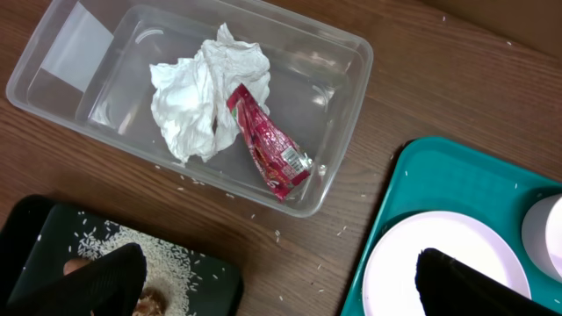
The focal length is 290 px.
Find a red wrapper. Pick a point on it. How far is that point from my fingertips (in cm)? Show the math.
Where the fingertips would meet: at (279, 260), depth ~ 9.5 cm
Red wrapper: at (284, 163), depth ~ 34.4 cm
Forward = object depth - fingertip depth = 34.4 - 9.5 = 24.9 cm
Right of the fingertips ~ 0.3 cm
Down from the fingertips ~ -2.8 cm
Straight-line distance = sqrt(forward**2 + right**2 + down**2) = sqrt(24.9**2 + 0.3**2 + (-2.8)**2) = 25.1 cm
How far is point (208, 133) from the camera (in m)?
0.342
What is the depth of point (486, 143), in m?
0.372
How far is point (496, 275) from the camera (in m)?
0.334
